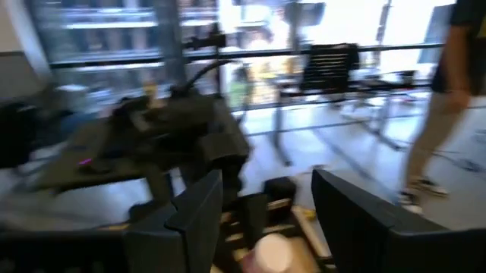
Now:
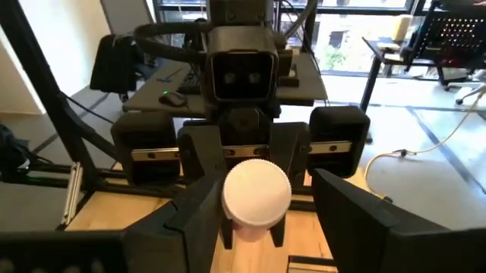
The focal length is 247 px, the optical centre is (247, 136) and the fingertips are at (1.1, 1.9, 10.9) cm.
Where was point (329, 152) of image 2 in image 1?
[277, 207]
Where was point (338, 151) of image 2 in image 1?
[282, 205]
